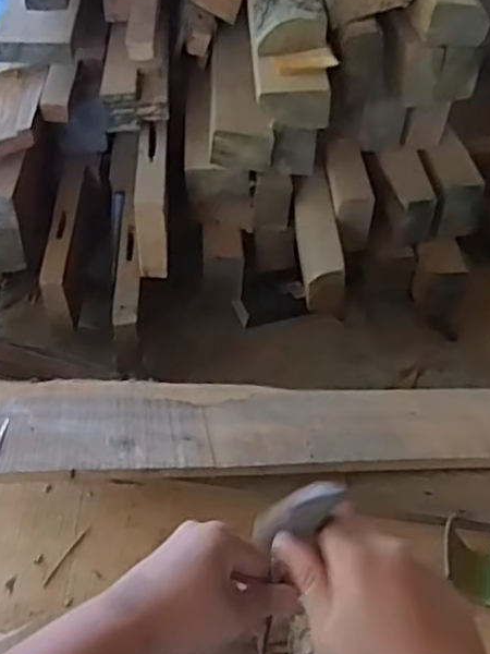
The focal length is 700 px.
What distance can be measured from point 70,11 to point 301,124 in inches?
18.54

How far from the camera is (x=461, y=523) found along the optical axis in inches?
26.70

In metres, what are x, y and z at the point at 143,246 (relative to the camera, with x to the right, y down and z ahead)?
(-0.173, -0.136, 1.167)

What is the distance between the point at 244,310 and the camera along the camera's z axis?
1415 mm

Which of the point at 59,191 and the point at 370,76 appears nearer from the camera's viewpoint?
the point at 370,76

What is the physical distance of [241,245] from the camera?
4.384ft

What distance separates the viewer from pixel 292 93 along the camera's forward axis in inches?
43.70

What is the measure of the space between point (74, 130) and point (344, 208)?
585mm

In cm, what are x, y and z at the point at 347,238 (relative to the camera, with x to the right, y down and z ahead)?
(18.5, -16.1, 126.1)

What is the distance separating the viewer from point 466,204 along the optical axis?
126.2cm

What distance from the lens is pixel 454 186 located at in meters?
1.248

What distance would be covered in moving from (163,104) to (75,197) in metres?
0.308

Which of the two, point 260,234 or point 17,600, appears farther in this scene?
point 260,234

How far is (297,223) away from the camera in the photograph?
1.288 m

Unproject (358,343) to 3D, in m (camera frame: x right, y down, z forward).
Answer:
(0.229, 0.033, 1.416)

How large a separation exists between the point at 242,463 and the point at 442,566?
0.664ft

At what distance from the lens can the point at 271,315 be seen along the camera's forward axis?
4.643 ft

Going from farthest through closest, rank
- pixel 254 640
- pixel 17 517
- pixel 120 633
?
pixel 17 517, pixel 254 640, pixel 120 633

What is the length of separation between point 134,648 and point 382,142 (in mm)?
1090

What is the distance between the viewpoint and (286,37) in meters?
1.086

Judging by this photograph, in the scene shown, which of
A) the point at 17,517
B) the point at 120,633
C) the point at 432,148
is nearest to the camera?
the point at 120,633

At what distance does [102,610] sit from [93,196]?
3.814 feet

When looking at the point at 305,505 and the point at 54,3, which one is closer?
the point at 305,505
